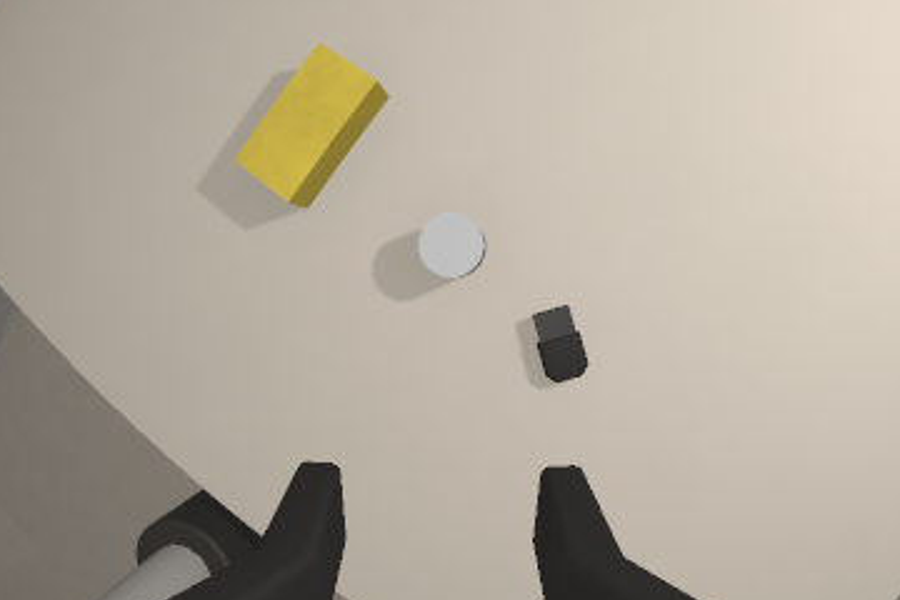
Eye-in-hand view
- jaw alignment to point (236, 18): 15.4cm to the left, 15.6cm up.
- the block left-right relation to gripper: Left.
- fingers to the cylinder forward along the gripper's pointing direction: 24.8cm.
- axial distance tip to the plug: 24.5cm.
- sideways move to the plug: 7.2cm to the right.
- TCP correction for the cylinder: 0.4cm to the right, 0.1cm up.
